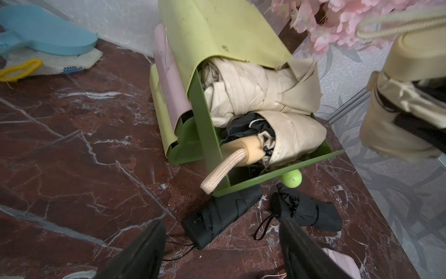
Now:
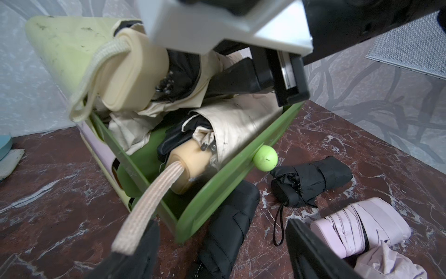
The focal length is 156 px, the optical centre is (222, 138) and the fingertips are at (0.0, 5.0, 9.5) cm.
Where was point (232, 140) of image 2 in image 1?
[283, 153]
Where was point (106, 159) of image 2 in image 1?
[177, 107]
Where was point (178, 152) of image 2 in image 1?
[246, 142]
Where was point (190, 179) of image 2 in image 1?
[245, 164]
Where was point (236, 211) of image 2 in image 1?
[240, 198]
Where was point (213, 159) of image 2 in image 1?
[265, 159]
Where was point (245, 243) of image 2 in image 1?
[234, 223]
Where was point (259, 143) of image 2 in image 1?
[298, 167]
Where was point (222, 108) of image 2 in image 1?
[283, 127]
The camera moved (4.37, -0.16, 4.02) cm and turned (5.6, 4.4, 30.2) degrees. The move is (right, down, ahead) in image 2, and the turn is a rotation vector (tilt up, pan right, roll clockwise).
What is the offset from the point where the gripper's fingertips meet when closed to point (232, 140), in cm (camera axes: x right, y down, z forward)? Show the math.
In image 1: (283, 153)
Lens distortion: small
Without the rotation = (283, 153) rotated by (-5.6, -4.4, -30.2) degrees = (273, 138)
Shift in x = 273 − 232 = 41 px
Pixels from centre = 273 − 222 = 51 px
Depth = (focal length × move right − pixels from centre × move ahead) ÷ shift = (156 × 4.37 − 51 × 4.02) ÷ 41 = (681.72 − 205.02) ÷ 41 = 476.7 ÷ 41 = 11.6 cm
Right of the camera = (x − centre x) × depth ÷ focal length = (232 − 222) × 11.6 ÷ 156 = 0.7 cm
Down from the camera = (y − centre y) × depth ÷ focal length = (140 − 138) × 11.6 ÷ 156 = 0.1 cm
From the fingertips = (right, down, depth) − fingertips = (0.7, 0.1, 11.6) − (0.0, 5.0, 9.5) = (0.7, -4.9, 2.1) cm
Between the fingers? no
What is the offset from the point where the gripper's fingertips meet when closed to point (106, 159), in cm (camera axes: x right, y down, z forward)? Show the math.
In image 1: (177, 107)
Lens distortion: small
Without the rotation = (177, 107) rotated by (-5.6, -4.4, -30.2) degrees = (159, 152)
Shift in x = 159 − 106 = 53 px
Pixels from centre = 159 − 222 = -63 px
Depth = (focal length × move right − pixels from centre × move ahead) ÷ shift = (156 × 4.37 − (-63) × 4.02) ÷ 53 = (681.72 − (-253.26)) ÷ 53 = 934.98 ÷ 53 = 17.6 cm
Right of the camera ≈ -13.1 cm
Down from the camera ≈ 2.2 cm
From the fingertips = (right, down, depth) − fingertips = (-13.1, 2.2, 17.6) − (0.0, 5.0, 9.5) = (-13.1, -2.8, 8.1) cm
Between the fingers? no
